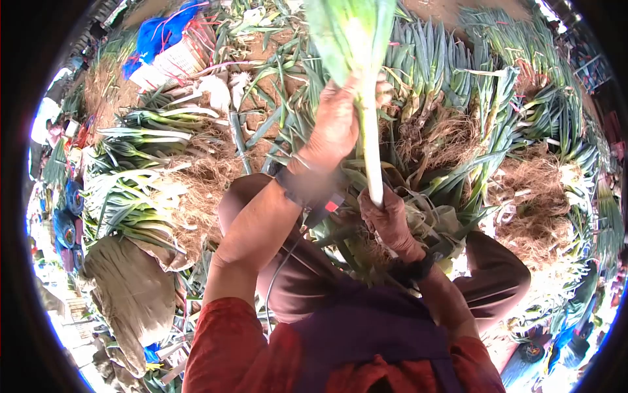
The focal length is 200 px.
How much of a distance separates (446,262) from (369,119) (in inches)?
19.77

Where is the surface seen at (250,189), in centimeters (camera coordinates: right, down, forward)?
(-13.9, -1.4, 32.3)

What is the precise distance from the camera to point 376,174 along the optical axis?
0.32 metres

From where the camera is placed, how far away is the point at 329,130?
24.6 centimetres

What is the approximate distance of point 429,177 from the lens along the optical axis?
0.63m

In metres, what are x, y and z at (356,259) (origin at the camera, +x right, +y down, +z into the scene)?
(0.071, 0.177, 0.560)

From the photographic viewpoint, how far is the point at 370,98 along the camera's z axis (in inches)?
10.11

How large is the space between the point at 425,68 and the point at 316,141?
76.0 centimetres

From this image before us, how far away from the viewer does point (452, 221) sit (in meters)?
0.55

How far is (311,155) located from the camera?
0.842 ft

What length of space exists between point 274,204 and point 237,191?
0.12 metres

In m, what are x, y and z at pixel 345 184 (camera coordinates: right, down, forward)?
(0.040, -0.039, 0.604)

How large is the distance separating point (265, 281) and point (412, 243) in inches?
10.54

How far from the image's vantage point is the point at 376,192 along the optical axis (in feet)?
1.08

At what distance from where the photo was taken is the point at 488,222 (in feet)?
2.57

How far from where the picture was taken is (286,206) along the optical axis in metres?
0.26
